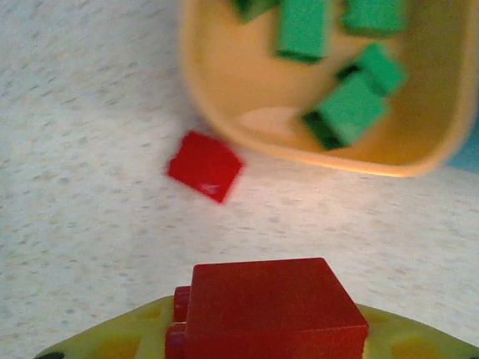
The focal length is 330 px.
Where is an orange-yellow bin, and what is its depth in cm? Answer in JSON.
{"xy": [254, 94], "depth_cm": 21.4}
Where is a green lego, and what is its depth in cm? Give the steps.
Position in the image: (352, 108)
Edge pixels: (317, 138), (372, 90)
Apparent size = √((372 - 317)² + (138 - 90)²) = 73 px
Actual size ≈ 4.5 cm
Distance from the camera = focal length · actual size / apparent size = 330 · 4.5 / 73 = 20.3 cm
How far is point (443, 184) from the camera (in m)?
0.261
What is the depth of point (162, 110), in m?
0.203
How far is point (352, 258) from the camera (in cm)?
24.2
